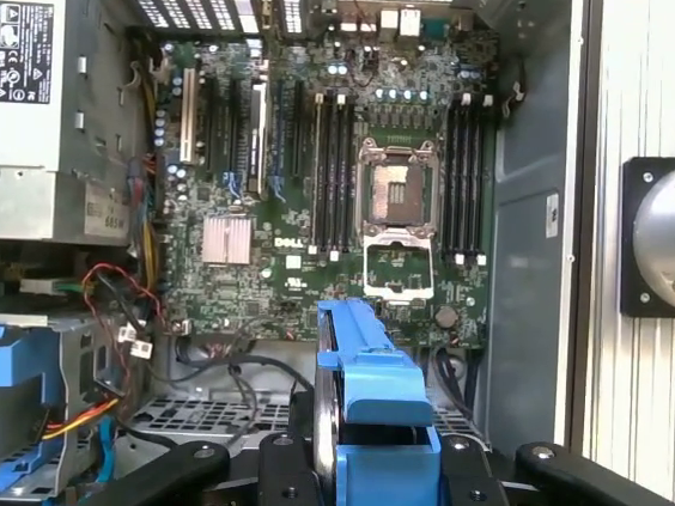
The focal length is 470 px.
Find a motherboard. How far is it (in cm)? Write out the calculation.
Location: (329, 203)
Opposite edges: (158, 177), (491, 190)
Apparent span = sqrt((491 - 158)**2 + (190 - 177)**2) = 333 px
Actual span ~ 31.3 cm
Distance from the camera = focal length * actual span / apparent span = 470 * 31.3 / 333 = 44.2 cm
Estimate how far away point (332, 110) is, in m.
0.436
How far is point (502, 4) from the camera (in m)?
0.364
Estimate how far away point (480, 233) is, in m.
0.441
